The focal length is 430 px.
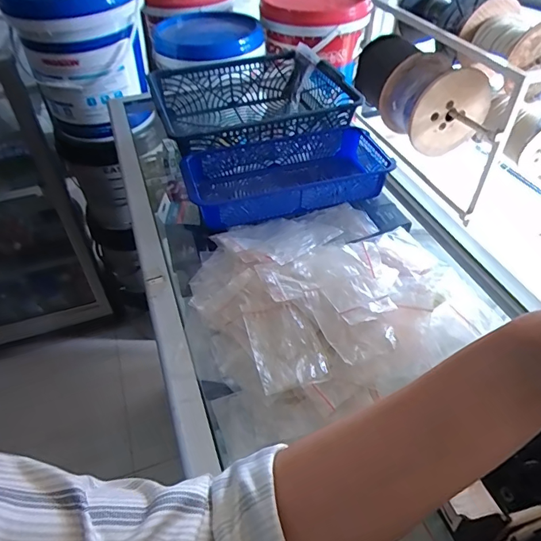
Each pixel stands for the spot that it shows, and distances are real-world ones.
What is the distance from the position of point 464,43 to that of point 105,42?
1435mm

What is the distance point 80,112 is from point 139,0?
293mm

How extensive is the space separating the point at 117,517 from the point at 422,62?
2012mm

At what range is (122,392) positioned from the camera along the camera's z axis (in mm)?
1655

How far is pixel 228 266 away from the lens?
1.547ft

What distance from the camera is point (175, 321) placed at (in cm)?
44.7

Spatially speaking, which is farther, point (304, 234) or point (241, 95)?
point (241, 95)

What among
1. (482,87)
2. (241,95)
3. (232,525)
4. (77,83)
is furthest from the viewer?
(482,87)

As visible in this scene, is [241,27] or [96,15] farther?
[241,27]

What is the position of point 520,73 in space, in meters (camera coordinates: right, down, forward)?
(0.816, -0.643, 1.437)

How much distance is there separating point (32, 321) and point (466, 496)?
1.767 metres

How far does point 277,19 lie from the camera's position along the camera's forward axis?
118.9 centimetres

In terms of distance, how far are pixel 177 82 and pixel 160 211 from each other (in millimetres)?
222

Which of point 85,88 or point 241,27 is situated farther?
point 241,27

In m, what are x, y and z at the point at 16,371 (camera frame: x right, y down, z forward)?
(-0.965, 0.385, 1.630)

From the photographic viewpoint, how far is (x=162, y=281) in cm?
48.5

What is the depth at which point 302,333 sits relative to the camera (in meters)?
0.394

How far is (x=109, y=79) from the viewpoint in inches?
39.82

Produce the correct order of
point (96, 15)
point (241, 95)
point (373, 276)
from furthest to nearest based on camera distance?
1. point (96, 15)
2. point (241, 95)
3. point (373, 276)

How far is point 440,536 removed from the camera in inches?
12.14

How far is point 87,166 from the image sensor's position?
3.773 feet

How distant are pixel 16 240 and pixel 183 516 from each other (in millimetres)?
1556

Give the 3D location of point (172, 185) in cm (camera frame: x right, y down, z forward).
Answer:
(-20.3, -17.5, 89.1)
